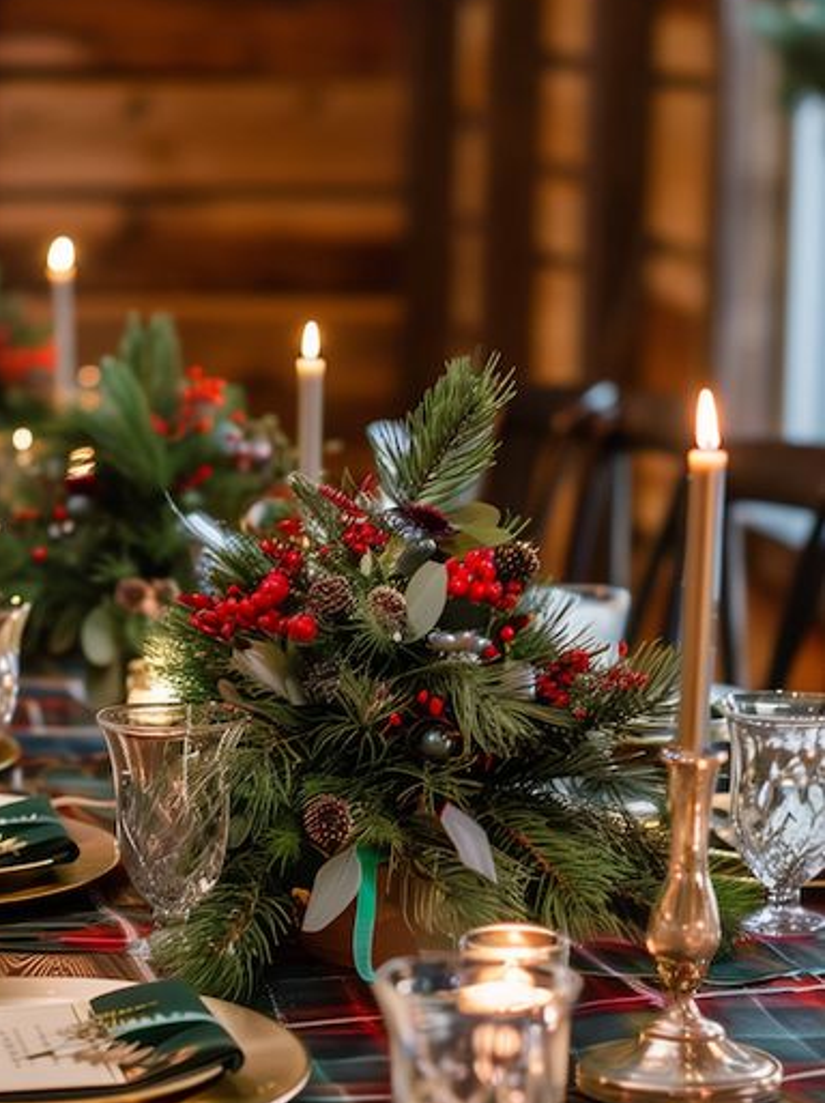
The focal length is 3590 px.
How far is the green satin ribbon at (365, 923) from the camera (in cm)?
227.7
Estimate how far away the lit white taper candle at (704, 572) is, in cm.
205.5
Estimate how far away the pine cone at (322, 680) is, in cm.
235.0
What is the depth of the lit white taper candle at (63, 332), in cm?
404.6
